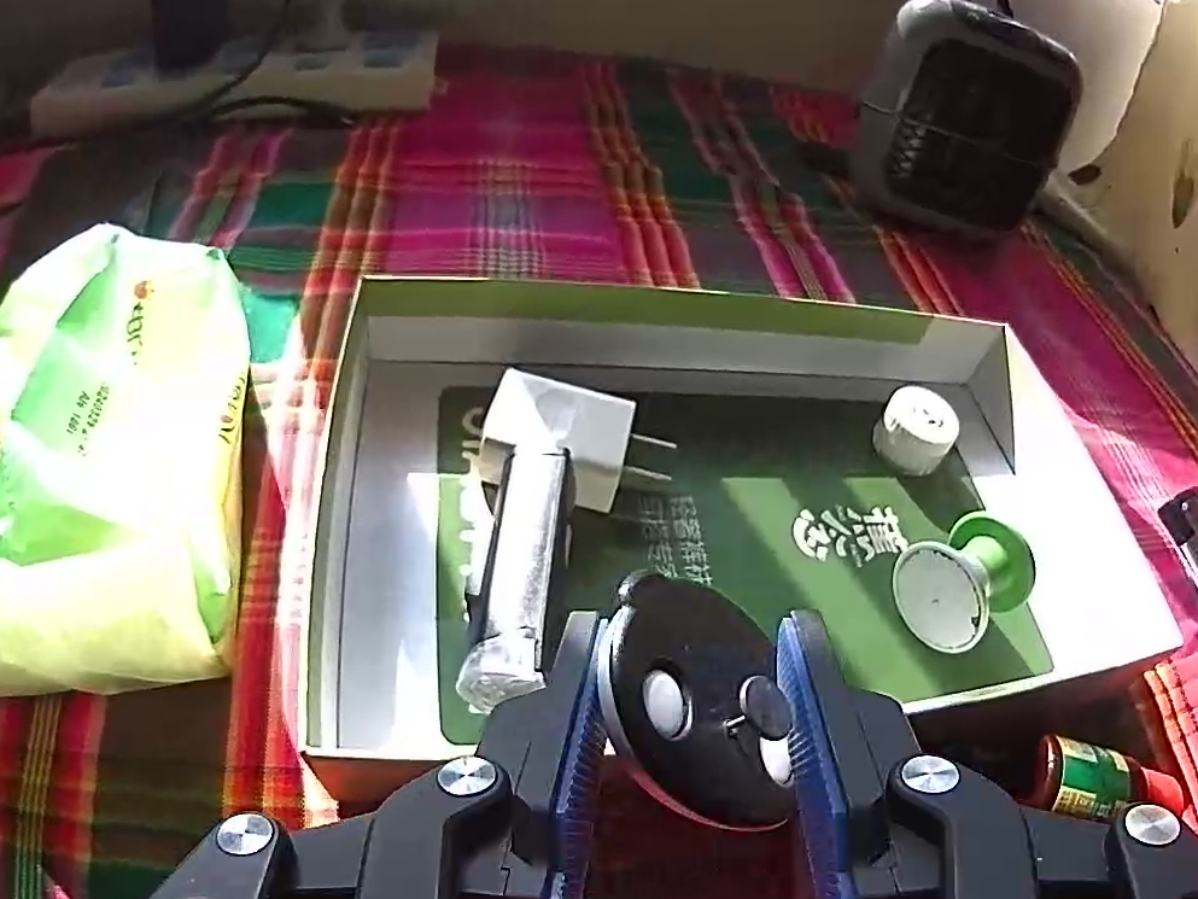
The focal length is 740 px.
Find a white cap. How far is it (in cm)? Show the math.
Position in the image: (916, 430)
Opposite edges: (885, 404), (945, 455)
Apparent size = √((945 − 885)² + (455 − 404)²) = 79 px
Real size ≈ 2.8 cm
Depth = focal length × real size ÷ apparent size = 740 × 2.8 ÷ 79 = 26.2 cm
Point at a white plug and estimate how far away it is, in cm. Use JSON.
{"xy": [533, 413], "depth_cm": 20.7}
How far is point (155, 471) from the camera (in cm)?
13.9
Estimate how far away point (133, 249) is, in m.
0.183
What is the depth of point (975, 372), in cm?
29.6
